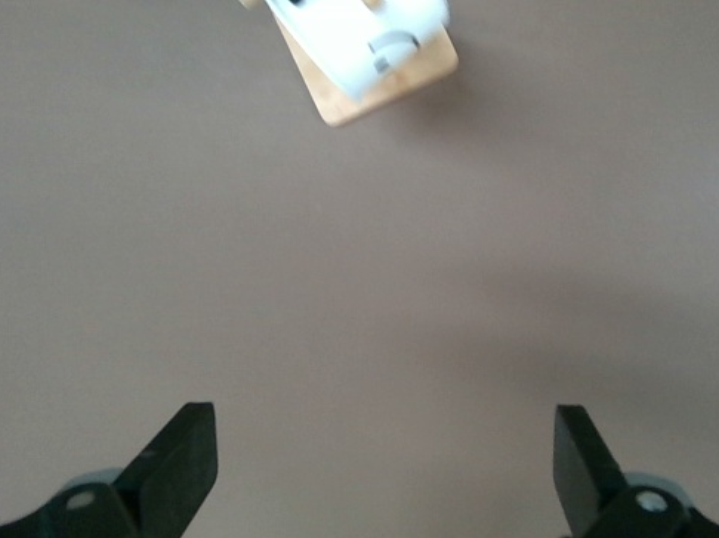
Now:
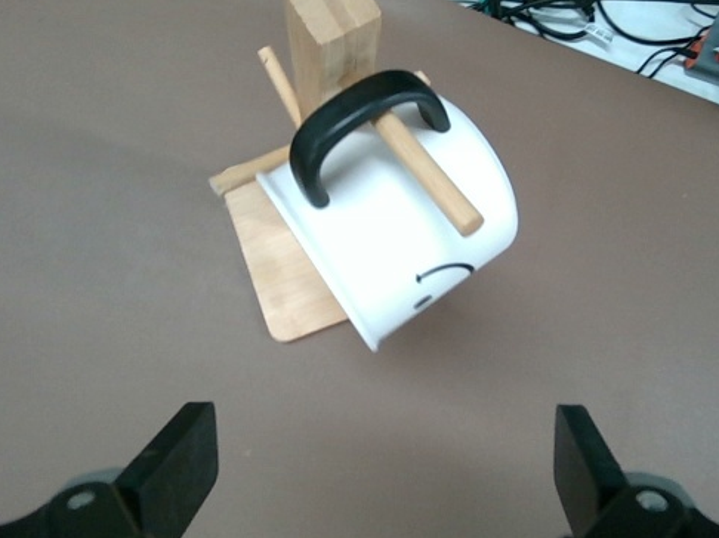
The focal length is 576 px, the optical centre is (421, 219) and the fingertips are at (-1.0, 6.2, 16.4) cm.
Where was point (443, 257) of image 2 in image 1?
[383, 30]
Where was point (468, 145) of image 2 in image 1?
out of view
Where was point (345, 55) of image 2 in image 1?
out of view
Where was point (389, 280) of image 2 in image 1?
[351, 50]
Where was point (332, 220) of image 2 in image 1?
[307, 14]
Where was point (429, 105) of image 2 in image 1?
out of view
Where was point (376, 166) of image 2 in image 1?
out of view
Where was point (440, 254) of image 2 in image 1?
[381, 29]
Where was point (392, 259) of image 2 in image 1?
[349, 34]
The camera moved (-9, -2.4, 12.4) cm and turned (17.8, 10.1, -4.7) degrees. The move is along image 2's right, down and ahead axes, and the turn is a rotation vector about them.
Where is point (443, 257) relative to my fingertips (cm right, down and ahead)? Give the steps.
Match in image 1: (383, 30)
Lens distortion: small
Corrected for the turn = (383, 30) rotated by (-17.8, -10.1, 4.7) degrees = (291, 207)
Parallax in x = 291 - 443 = -152 px
Pixels from centre = 291 - 421 = -130 px
Depth = (focal length * move right - pixels from centre * move ahead) / parallax = (576 * (-9) - (-130) * 12.4) / (-152) = (-5184 - (-1612)) / (-152) = -3572 / (-152) = 23.5 cm
Right of the camera = (x - centre x) * depth / focal length = (443 - 421) * 23.5 / 576 = 0.9 cm
Down from the camera = (y - centre y) * depth / focal length = (257 - 219) * 23.5 / 576 = 1.6 cm
Offset = (right, down, depth) - fingertips = (0.9, 1.6, 23.5) - (-1.0, 6.2, 16.4) = (1.9, -4.6, 7.1) cm
Between the fingers? no
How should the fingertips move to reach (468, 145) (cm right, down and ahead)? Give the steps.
Match in image 1: out of view, so can't triangulate
Depth ≈ 23.9 cm
Right of the camera = (x - centre x) * depth / focal length = (468 - 421) * 23.9 / 576 = 2.0 cm
Down from the camera = (y - centre y) * depth / focal length = (145 - 219) * 23.9 / 576 = -3.1 cm
Offset = (right, down, depth) - fingertips = (2.0, -3.1, 23.9) - (-1.0, 6.2, 16.4) = (3.0, -9.3, 7.5) cm
Between the fingers? no
